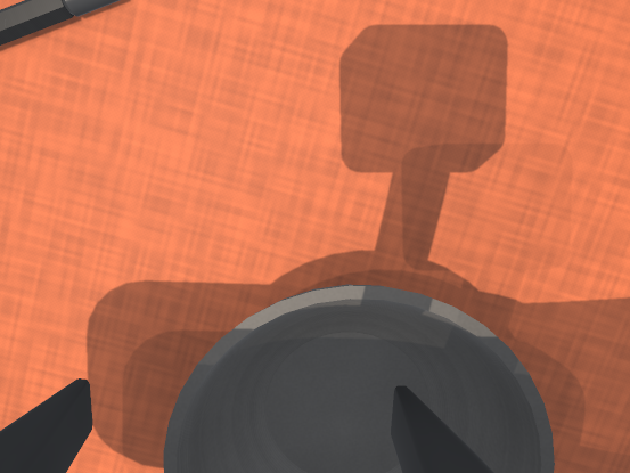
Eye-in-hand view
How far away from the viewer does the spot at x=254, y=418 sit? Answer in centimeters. about 14.8 cm
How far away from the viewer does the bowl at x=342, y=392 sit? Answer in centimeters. about 15.0 cm
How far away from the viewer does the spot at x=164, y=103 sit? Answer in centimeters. about 13.8 cm
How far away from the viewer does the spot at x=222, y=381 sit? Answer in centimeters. about 13.3 cm
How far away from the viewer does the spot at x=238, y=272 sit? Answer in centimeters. about 14.7 cm
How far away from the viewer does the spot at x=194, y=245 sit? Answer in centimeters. about 14.5 cm
